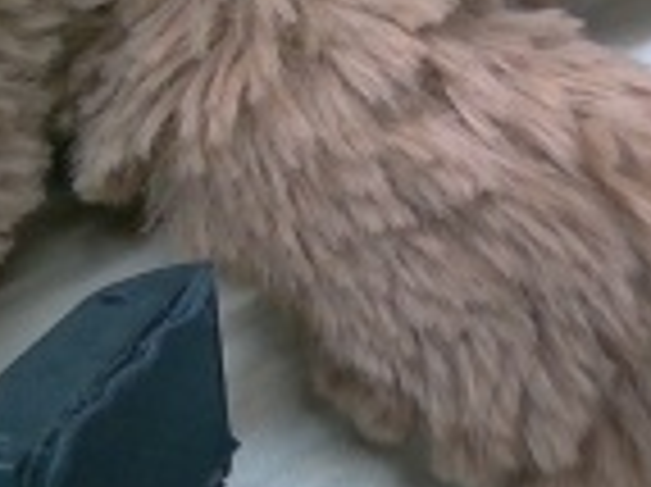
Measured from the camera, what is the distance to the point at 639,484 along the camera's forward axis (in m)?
0.088

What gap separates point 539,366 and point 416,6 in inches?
1.62

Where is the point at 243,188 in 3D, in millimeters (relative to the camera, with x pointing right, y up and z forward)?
(-8, 6, 106)

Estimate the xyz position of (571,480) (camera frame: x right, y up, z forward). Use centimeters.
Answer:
(2.4, -2.3, 9.2)

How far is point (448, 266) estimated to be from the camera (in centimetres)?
9.9

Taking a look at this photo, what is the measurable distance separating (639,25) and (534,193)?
8.0cm

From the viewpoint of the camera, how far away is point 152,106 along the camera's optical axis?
12.2 centimetres

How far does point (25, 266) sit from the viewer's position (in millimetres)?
139

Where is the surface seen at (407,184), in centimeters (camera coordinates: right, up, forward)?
(0.9, 0.6, 10.9)

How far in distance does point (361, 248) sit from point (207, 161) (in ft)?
0.067

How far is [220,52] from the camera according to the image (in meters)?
0.121

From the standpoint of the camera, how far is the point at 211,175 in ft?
0.347

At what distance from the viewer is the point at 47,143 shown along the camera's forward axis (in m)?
0.136

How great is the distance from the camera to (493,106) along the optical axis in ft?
0.319

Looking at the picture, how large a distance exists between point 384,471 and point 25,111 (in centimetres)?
6.2

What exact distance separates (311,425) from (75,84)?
5.1 cm

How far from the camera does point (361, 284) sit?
0.317 feet
